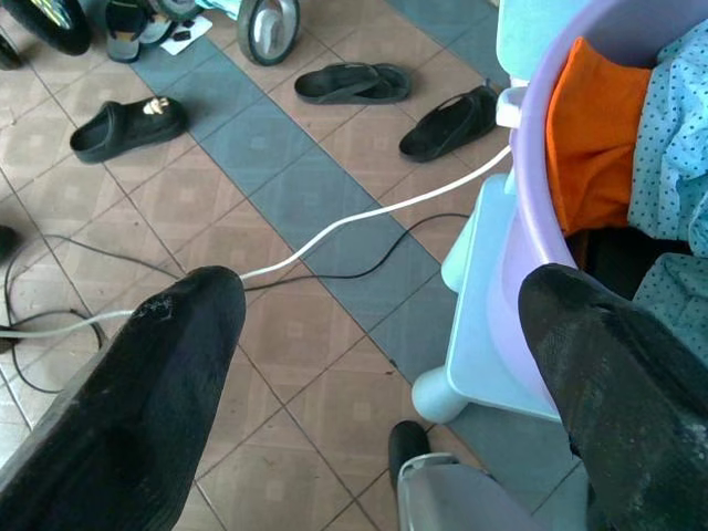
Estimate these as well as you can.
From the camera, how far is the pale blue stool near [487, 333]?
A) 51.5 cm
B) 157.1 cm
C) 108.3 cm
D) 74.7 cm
A)
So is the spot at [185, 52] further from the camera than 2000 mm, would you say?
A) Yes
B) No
B)
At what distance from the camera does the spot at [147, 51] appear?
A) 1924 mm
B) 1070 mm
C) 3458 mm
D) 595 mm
B)
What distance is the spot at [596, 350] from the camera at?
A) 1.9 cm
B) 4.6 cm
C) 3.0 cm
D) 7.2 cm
D)
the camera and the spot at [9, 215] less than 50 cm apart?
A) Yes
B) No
B)
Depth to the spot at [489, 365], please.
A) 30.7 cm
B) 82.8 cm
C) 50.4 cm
C)
